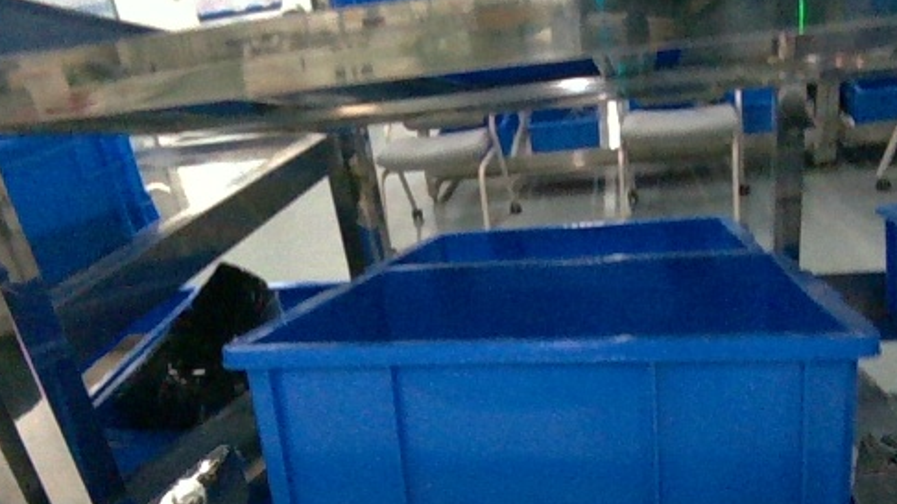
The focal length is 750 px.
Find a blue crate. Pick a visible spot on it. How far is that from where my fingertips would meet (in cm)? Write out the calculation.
Where the fingertips would meet: pixel (557, 464), depth: about 10.0 cm
Blue crate: pixel (595, 405), depth: about 52.6 cm
Ahead = object depth - fingertip depth = 52.6 - 10.0 = 42.6 cm
Right of the fingertips: about 6.4 cm
Down from the fingertips: about 5.4 cm
Distance = sqrt(ahead^2 + right^2 + down^2) = sqrt(42.6^2 + 6.4^2 + 5.4^2) = 43.4 cm
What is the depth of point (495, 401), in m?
0.54
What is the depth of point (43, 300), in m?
0.53
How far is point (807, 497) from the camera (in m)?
0.52
